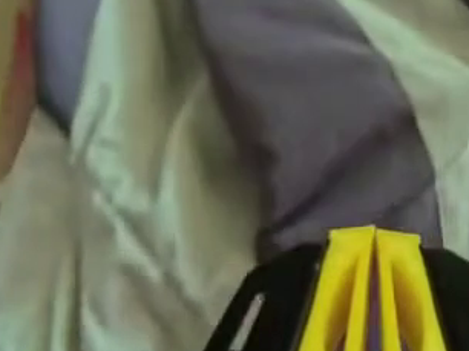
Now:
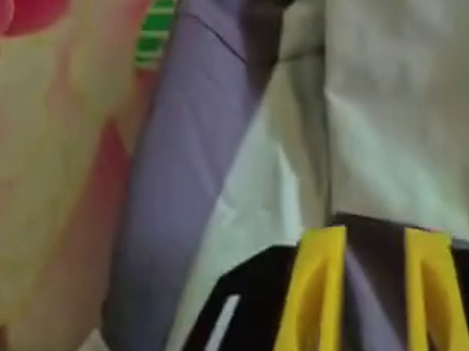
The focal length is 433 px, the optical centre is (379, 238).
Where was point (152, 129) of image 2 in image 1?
out of view
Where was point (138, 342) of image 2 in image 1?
[63, 95]
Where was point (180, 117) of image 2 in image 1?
out of view
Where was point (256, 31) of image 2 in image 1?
out of view
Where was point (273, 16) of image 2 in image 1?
out of view
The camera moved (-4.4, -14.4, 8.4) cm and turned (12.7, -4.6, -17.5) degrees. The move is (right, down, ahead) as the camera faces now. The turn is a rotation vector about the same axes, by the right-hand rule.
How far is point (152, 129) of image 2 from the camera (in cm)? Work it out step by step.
Same point in image 1: out of view, so can't triangulate
Depth ≈ 20.3 cm
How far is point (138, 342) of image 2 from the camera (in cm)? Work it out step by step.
Same point in image 1: (63, 95)
Lens distortion: too large to triangulate
Depth ≈ 18.4 cm
